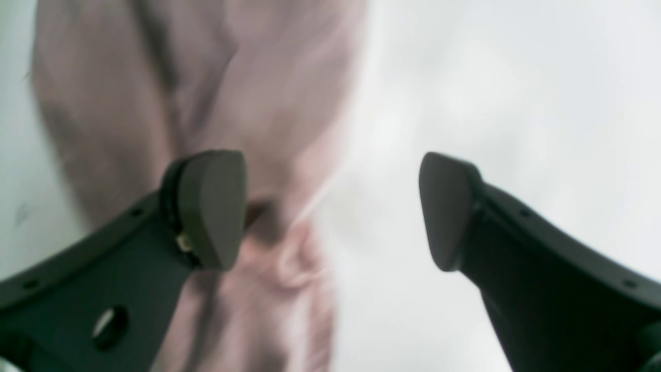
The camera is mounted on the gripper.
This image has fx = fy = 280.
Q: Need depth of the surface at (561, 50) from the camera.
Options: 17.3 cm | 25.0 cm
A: 17.3 cm
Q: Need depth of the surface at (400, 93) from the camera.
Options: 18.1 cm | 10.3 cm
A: 18.1 cm
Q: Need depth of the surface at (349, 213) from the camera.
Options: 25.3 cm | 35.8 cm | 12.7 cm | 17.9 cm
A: 17.9 cm
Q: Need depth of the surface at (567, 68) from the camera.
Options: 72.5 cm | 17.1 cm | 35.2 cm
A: 17.1 cm
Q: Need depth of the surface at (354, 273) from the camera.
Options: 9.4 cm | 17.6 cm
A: 17.6 cm
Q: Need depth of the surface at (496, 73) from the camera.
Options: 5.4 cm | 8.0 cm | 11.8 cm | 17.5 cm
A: 17.5 cm
